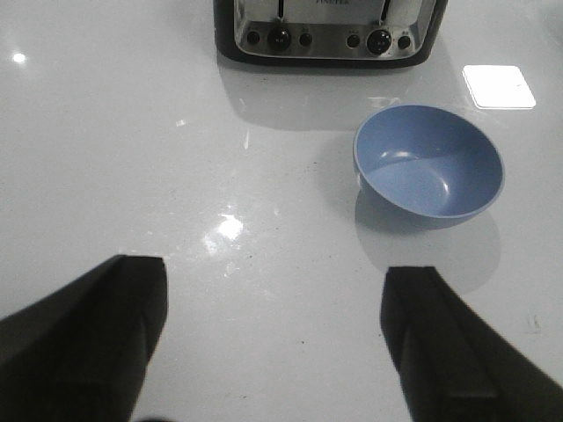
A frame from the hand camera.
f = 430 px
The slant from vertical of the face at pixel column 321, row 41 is 24°.
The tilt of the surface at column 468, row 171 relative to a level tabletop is 62°.
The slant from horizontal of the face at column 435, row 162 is 37°.
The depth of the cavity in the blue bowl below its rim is 5.7 centimetres.
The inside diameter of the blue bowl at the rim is 13.0 centimetres.
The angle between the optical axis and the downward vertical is 33°.
